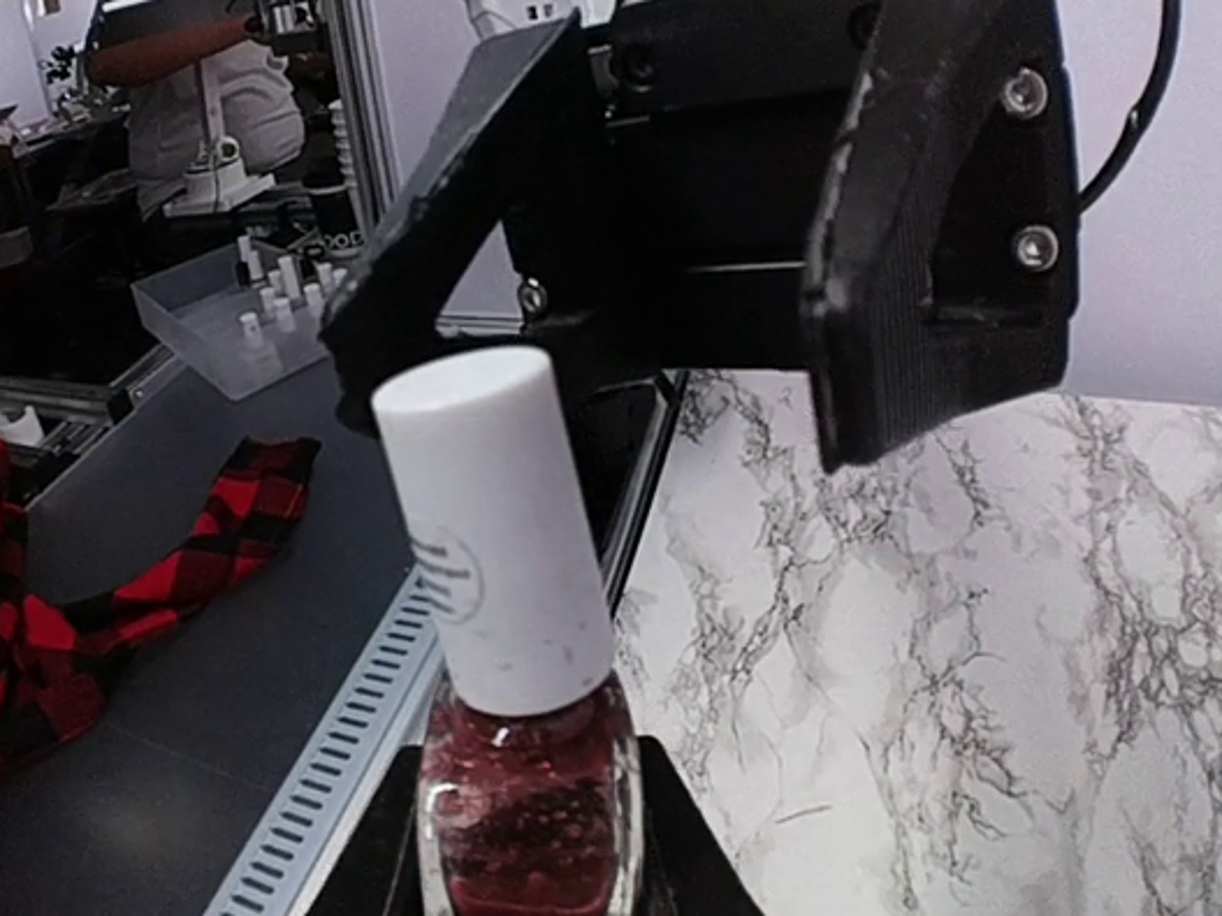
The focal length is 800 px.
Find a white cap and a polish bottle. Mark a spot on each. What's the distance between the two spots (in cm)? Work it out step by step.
White cap: at (474, 420), depth ~ 6.1 cm
Polish bottle: at (529, 773), depth ~ 6.5 cm
Gap in the image plane ~ 3.2 cm
Depth gap = 6.5 - 6.1 = 0.4 cm
Straight-line distance = sqrt(gap in the image plane**2 + depth gap**2) = sqrt(3.2**2 + 0.4**2) = 3.2 cm
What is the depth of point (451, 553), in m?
0.064
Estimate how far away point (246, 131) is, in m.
1.330
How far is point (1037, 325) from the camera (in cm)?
9.7
